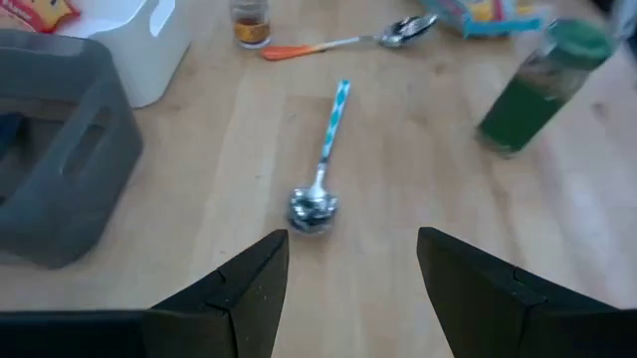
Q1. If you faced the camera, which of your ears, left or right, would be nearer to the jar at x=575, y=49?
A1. Left

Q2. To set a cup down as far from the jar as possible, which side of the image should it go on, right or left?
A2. Left

